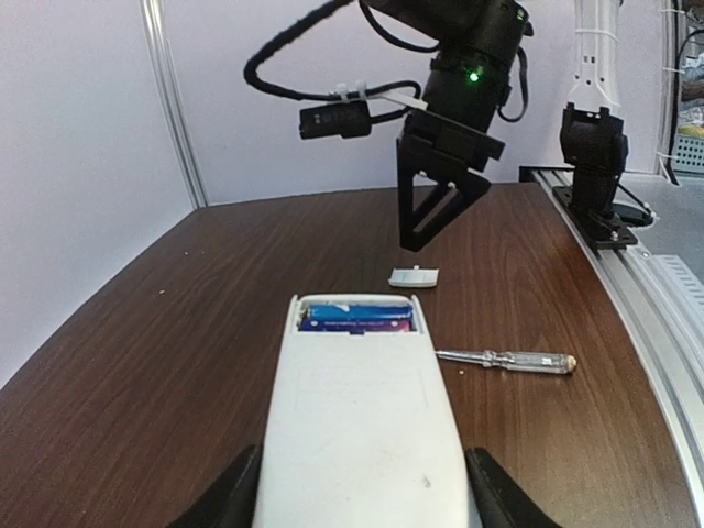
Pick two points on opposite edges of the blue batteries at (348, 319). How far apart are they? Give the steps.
Real size: about 4.3 cm
Edges: (301, 319), (413, 319)
Size in pixels = 413 - 301 = 112 px
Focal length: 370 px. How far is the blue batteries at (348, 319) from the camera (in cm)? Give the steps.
Depth = focal length * real size / size in pixels = 370 * 4.3 / 112 = 14.2 cm
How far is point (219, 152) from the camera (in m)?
0.745
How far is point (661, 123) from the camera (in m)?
0.510
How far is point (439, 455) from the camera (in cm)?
8.4
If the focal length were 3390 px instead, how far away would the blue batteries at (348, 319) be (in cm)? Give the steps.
Depth = focal length * real size / size in pixels = 3390 * 4.3 / 112 = 130.2 cm
